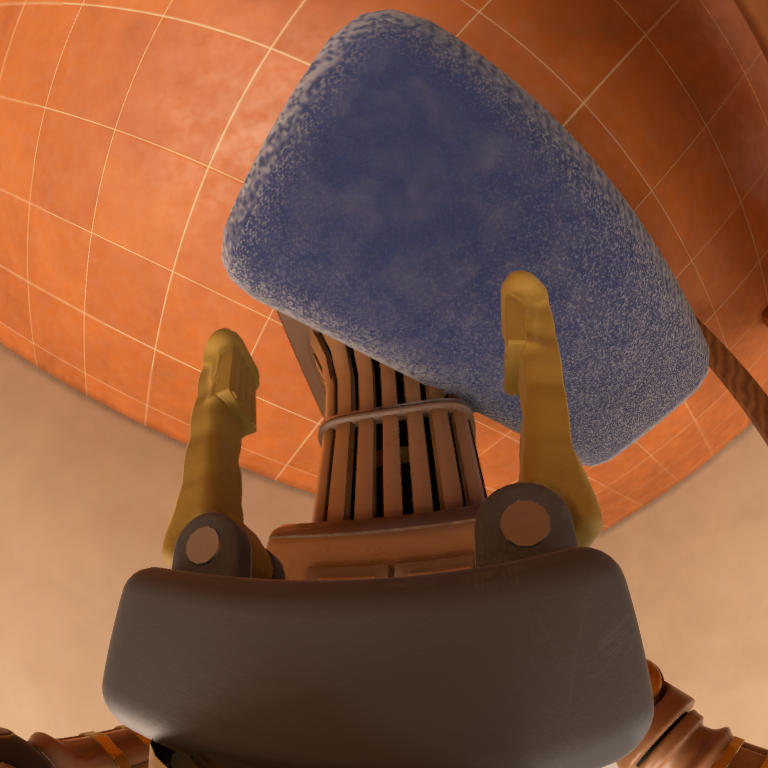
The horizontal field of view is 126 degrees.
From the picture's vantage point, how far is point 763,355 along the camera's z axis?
95.8 cm

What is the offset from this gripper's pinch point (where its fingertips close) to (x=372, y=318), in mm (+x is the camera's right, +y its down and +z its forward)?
(-9, -61, 305)

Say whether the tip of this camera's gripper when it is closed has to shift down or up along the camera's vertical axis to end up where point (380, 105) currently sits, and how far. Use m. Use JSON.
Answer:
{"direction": "up", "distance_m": 0.252}

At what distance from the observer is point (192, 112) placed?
51.6 cm

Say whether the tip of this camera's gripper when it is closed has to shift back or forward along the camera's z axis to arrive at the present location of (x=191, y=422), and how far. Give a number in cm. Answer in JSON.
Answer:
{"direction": "back", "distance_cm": 3.6}

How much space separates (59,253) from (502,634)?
1.261m

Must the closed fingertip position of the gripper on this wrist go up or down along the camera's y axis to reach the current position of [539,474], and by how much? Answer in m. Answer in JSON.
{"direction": "down", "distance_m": 0.040}

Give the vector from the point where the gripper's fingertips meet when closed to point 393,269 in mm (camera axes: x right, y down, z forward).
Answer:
(17, -111, 260)

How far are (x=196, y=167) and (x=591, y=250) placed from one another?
794 mm

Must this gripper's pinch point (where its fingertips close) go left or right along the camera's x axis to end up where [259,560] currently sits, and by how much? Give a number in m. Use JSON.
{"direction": "left", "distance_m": 0.022}

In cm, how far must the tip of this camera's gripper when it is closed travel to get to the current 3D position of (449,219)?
28.1

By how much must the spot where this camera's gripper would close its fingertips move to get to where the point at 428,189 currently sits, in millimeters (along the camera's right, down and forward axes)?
(53, -184, 196)

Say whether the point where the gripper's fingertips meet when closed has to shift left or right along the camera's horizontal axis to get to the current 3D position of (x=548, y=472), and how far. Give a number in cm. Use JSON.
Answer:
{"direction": "right", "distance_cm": 3.8}

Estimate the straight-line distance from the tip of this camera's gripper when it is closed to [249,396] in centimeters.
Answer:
5.3

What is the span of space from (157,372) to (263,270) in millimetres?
871

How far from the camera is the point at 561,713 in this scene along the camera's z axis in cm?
2.3

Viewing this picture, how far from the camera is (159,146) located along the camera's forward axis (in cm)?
55.4

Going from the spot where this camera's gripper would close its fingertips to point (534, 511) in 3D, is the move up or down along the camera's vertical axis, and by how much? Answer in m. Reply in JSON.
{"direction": "down", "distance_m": 0.045}

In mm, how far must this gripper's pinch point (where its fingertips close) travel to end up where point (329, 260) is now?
284

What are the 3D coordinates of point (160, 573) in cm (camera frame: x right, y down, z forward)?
(-4.0, 3.4, 4.7)
